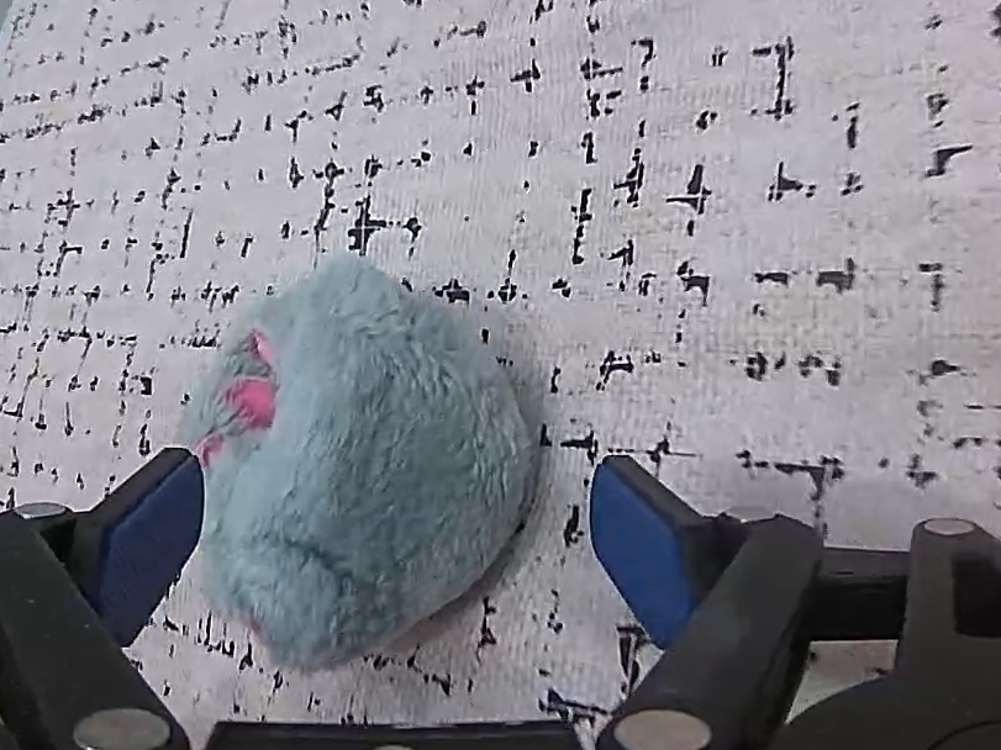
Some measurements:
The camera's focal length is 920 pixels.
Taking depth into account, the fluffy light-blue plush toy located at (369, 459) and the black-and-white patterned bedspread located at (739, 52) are 5.5 inches apart.
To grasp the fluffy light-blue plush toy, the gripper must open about 3.7 inches.
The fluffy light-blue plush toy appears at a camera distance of 7.8 inches.
